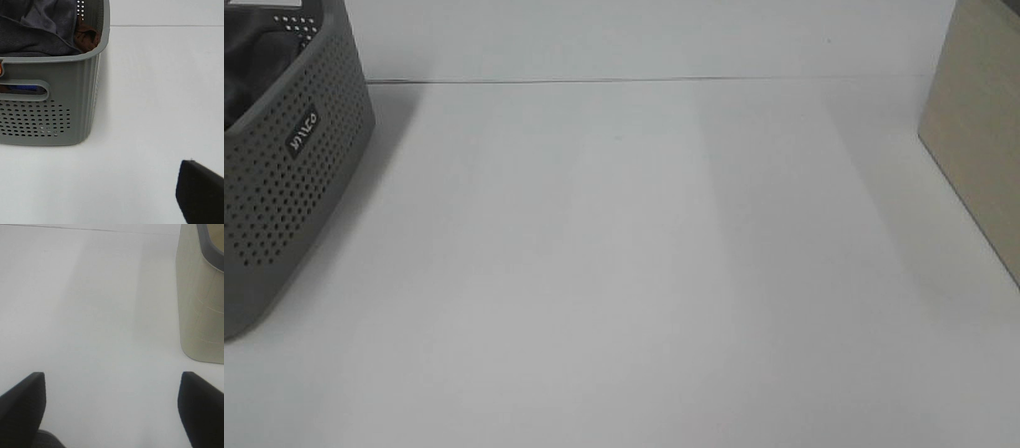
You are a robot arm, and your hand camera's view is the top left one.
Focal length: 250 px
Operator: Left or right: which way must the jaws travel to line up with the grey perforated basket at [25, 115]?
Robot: It's left for the grey perforated basket at [25, 115].
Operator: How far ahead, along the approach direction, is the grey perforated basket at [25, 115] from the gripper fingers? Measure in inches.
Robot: The grey perforated basket at [25, 115] is 9.5in ahead.
